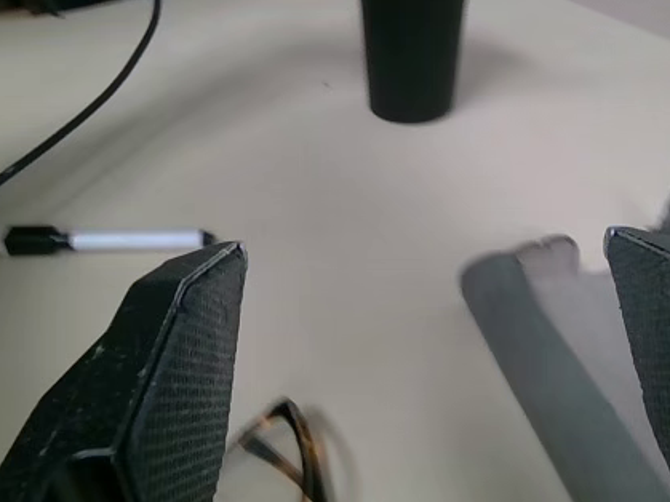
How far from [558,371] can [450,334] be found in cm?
5.7

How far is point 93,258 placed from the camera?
318 mm

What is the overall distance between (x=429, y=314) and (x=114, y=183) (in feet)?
0.670

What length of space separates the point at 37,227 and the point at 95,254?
0.031 metres

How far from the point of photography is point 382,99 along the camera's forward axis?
15.83 inches

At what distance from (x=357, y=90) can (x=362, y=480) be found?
30.9 cm

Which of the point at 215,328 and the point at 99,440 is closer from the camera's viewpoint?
the point at 99,440

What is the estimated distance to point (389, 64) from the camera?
0.385m

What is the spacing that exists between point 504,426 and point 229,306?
0.163 metres

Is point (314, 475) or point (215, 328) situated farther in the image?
point (314, 475)

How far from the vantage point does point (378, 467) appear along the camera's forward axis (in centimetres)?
21.7

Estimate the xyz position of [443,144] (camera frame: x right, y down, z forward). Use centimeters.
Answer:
(6.8, -6.6, 38.9)

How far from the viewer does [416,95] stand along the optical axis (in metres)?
0.396

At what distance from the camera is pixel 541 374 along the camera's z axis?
21.9 centimetres

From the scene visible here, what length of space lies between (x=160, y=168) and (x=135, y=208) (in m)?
0.039

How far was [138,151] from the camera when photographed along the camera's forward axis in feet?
1.292

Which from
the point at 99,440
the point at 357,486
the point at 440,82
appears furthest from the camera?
the point at 440,82

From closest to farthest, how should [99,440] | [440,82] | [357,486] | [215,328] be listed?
[99,440] → [215,328] → [357,486] → [440,82]

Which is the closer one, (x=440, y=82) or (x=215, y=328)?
(x=215, y=328)

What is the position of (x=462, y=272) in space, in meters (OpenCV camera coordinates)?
(0.055, 0.009, 0.270)

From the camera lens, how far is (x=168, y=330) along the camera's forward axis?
0.232ft

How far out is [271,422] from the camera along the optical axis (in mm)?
234

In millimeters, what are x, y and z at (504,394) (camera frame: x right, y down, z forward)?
(64, 54, 237)
